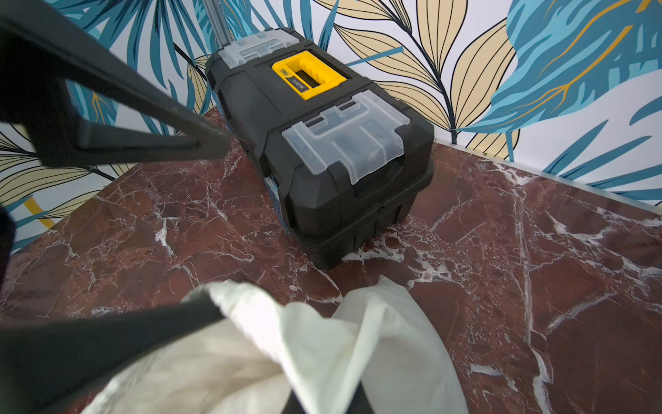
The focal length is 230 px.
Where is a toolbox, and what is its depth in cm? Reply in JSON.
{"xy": [336, 144], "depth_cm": 25.2}
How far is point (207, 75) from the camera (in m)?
0.418
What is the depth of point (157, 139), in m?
0.117
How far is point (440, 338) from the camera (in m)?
0.301
